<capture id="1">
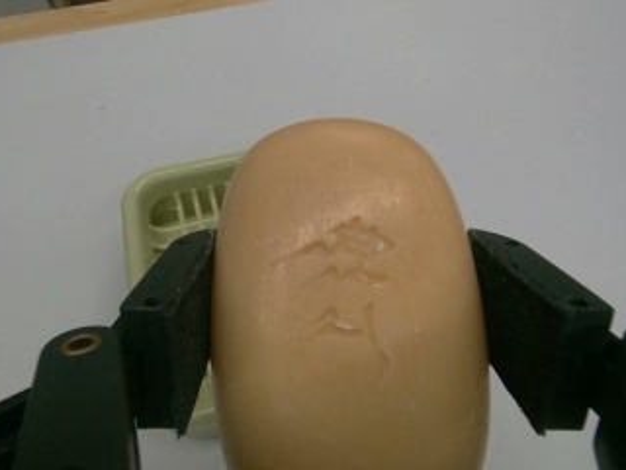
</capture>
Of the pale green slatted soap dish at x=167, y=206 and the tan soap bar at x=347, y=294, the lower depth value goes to the tan soap bar.
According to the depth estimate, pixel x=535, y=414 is 7.5 centimeters from the camera.
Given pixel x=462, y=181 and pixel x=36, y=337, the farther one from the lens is pixel x=462, y=181.
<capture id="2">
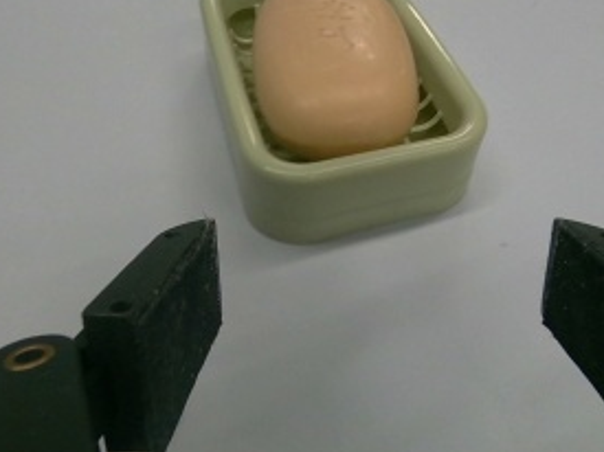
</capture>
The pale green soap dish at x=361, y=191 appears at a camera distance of 15.3 centimeters.
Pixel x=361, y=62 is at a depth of 15.5 centimeters.
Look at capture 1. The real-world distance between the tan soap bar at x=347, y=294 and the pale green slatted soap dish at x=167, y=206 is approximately 16.1 centimeters.
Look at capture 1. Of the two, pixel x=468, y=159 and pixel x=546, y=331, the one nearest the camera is pixel x=546, y=331.
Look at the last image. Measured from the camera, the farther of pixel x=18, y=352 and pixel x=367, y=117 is pixel x=367, y=117.
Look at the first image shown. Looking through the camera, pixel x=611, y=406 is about 6.7 centimeters away.
